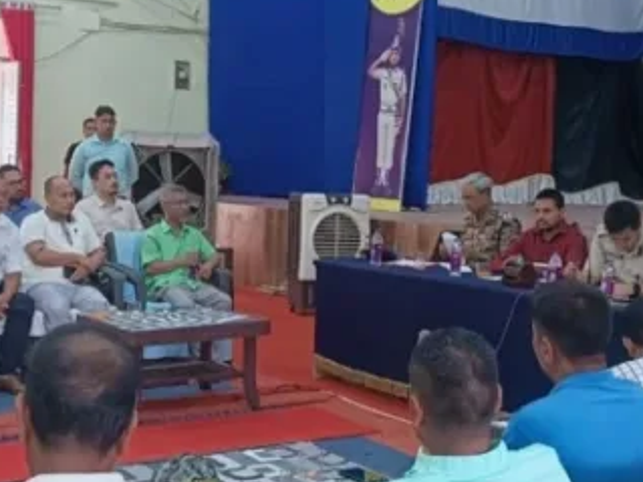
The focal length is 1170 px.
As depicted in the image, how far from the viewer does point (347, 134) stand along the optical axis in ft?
30.8

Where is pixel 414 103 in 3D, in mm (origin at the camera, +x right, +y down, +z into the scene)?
(679, -1008, 8657)

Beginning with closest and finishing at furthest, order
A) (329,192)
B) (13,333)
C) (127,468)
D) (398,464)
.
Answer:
(127,468), (398,464), (13,333), (329,192)

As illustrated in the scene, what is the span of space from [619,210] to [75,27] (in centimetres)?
643

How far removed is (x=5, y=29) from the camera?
9.87 m

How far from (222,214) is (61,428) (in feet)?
28.8

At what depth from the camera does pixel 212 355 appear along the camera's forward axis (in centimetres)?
610

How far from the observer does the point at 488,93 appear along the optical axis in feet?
32.6

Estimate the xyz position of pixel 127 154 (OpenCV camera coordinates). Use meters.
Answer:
(-1.46, -0.65, 8.80)

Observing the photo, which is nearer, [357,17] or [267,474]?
[267,474]

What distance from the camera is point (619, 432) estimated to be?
2.29 m

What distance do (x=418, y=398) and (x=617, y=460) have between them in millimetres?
511

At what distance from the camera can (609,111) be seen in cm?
1082

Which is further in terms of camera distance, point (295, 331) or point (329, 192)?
point (329, 192)

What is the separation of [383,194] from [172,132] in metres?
2.90

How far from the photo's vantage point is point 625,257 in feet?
17.6

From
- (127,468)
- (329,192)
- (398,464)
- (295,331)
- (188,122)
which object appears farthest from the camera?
(188,122)

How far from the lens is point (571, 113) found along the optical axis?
35.0 feet

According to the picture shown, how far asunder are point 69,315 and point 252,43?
17.9 feet

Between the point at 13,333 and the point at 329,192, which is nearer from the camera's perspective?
the point at 13,333

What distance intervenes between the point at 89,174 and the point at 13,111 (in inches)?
96.3

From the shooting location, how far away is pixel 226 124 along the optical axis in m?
11.1

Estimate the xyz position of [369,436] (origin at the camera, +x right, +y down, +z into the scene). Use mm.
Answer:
(206, 837, 5038)
